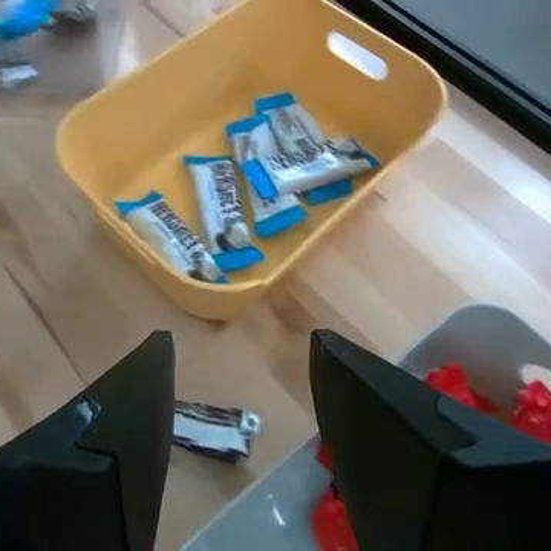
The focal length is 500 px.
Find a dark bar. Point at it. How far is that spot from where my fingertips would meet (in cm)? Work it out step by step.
Where the fingertips would meet: pixel (255, 357), depth ≈ 10.9 cm
Dark bar: pixel (213, 429), depth ≈ 26.1 cm
Forward = object depth - fingertip depth = 26.1 - 10.9 = 15.2 cm
Right of the fingertips ≈ -0.7 cm
Down from the fingertips ≈ 6.3 cm
Straight-line distance = √(forward² + right² + down²) = √(15.2² + (-0.7)² + 6.3²) = 16.5 cm
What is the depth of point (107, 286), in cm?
31.3
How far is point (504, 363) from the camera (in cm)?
23.3
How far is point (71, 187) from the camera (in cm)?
34.7
